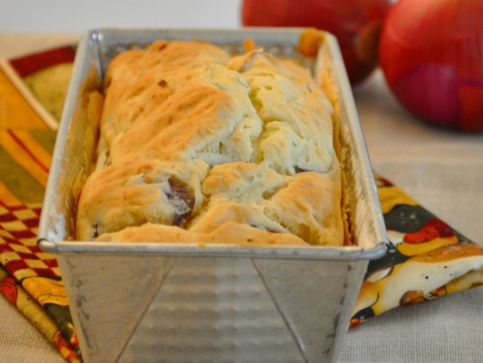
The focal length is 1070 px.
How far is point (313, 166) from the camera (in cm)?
45.3
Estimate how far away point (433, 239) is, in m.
0.50
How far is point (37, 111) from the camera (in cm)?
59.7
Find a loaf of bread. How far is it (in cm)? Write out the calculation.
Location: (212, 151)
Endpoints: (99, 142), (337, 160)
Span in the image = sqrt((337 - 99)^2 + (160 - 142)^2) = 239 px
Actual span: about 9.9 cm
Distance = focal length * actual span / span in the image = 1070 * 9.9 / 239 = 44.3 cm
